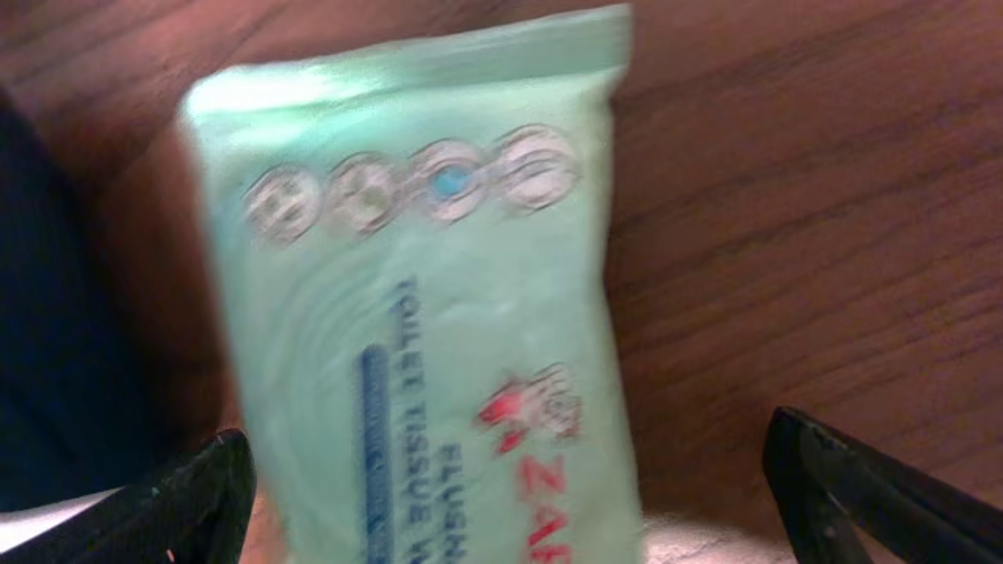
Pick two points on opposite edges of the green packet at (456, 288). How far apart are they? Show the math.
Actual span ≈ 8.4 cm
Endpoints: (220, 293), (601, 285)
Span in the image = √((601 − 220)² + (293 − 285)²) = 381 px
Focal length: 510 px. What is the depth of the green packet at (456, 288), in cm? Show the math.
Distance from the camera = focal length × actual span / span in the image = 510 × 8.4 / 381 = 11.2 cm
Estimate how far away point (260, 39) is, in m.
0.118
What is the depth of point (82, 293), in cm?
11.1
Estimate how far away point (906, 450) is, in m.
0.096
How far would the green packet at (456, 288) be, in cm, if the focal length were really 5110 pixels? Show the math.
Distance from the camera = focal length × actual span / span in the image = 5110 × 8.4 / 381 = 112.7 cm
